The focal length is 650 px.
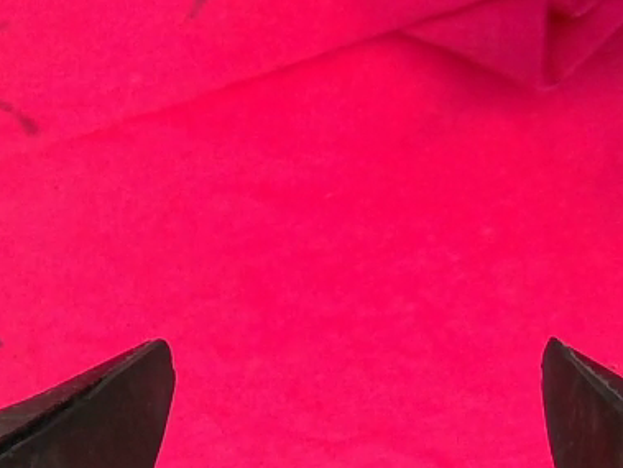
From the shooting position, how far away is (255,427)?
0.885 ft

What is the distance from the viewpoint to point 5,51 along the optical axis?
22.2 centimetres

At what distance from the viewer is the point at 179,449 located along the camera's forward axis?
0.278 metres

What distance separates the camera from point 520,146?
216mm

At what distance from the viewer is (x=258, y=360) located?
0.846 feet

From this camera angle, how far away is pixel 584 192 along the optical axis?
219 mm

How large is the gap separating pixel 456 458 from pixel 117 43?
0.205m

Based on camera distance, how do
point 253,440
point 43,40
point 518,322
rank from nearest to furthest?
point 43,40 < point 518,322 < point 253,440

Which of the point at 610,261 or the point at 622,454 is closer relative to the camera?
the point at 622,454

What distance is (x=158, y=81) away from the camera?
220 millimetres

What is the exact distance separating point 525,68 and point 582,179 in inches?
1.86

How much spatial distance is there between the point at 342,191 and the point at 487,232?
54 millimetres

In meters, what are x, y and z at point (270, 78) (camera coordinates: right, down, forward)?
(-0.013, -0.051, 0.218)

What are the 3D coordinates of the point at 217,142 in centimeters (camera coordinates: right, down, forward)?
(-3.1, -3.1, 22.8)

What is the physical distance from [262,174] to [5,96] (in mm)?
88

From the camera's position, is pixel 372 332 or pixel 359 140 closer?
pixel 359 140

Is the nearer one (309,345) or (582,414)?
(582,414)

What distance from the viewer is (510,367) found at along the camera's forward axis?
0.247m

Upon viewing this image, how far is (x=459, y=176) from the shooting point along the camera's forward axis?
222 mm

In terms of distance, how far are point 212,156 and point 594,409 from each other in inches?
6.26

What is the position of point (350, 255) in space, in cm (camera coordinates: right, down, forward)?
(1.5, 0.8, 23.7)

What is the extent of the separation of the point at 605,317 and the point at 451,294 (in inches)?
2.37

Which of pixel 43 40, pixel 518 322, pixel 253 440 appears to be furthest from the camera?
pixel 253 440
